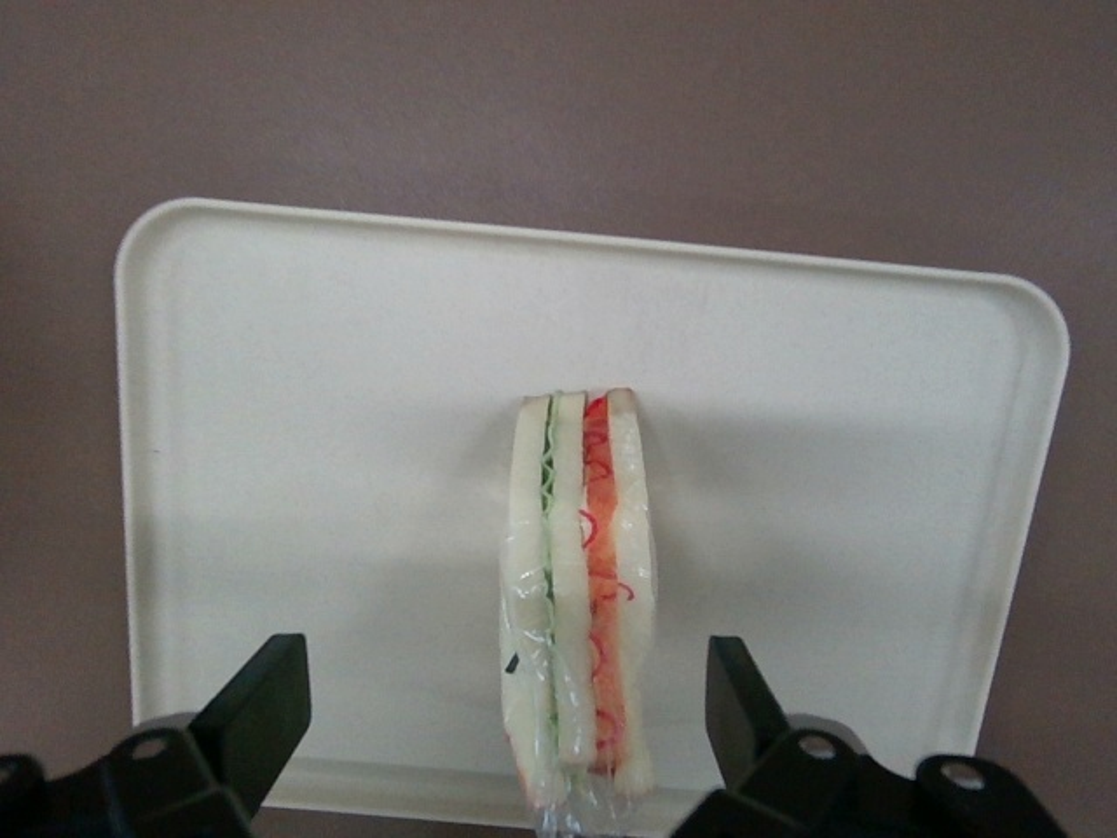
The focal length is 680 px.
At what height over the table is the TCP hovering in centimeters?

12.8 cm

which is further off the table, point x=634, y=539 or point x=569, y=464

Point x=634, y=539

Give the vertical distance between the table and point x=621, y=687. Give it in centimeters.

7.8 cm

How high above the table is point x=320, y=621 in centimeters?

0.0 cm

